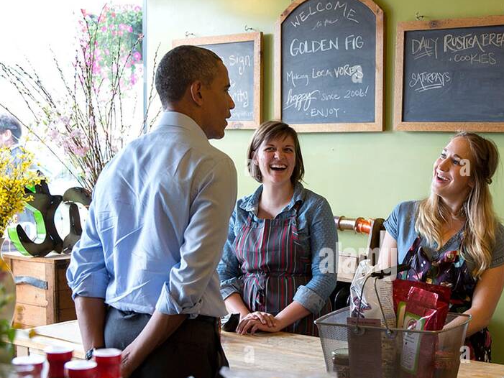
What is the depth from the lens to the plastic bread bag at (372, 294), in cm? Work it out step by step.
Edges: (366, 260), (366, 321)
True size parallel to the image plane ≈ 14.3 cm
Size in pixels = 321 - 260 = 61 px
Focal length ≈ 810 px
Depth = focal length × true size / size in pixels = 810 × 14.3 / 61 = 189.9 cm
